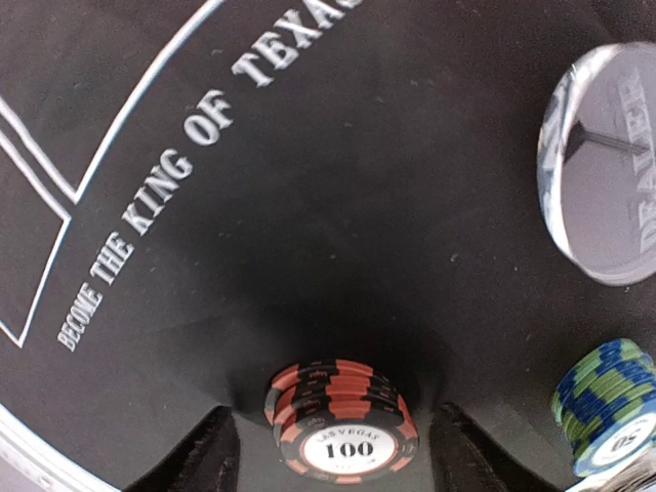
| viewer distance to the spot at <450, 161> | 7 centimetres |
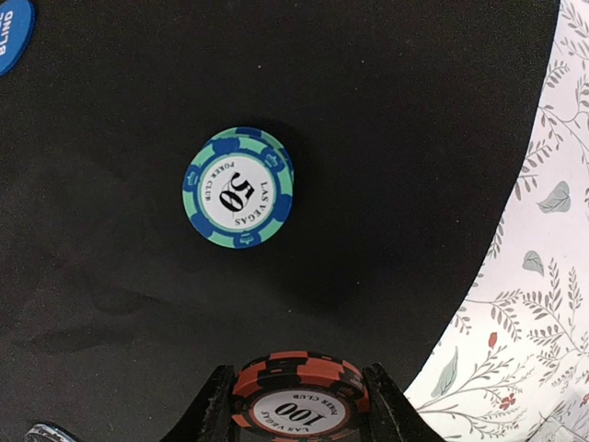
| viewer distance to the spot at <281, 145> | 12 centimetres |
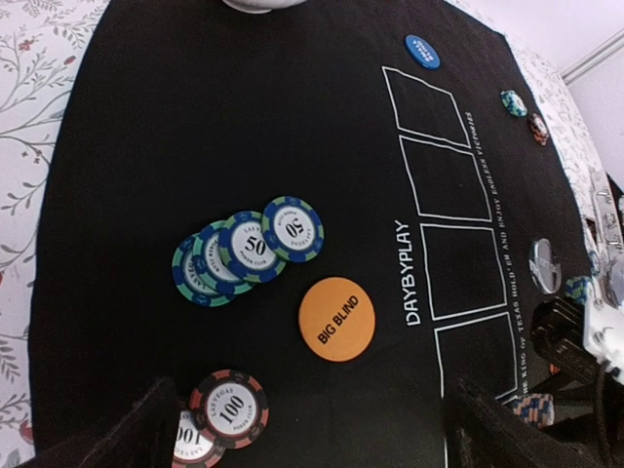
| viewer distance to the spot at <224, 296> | 16 centimetres |
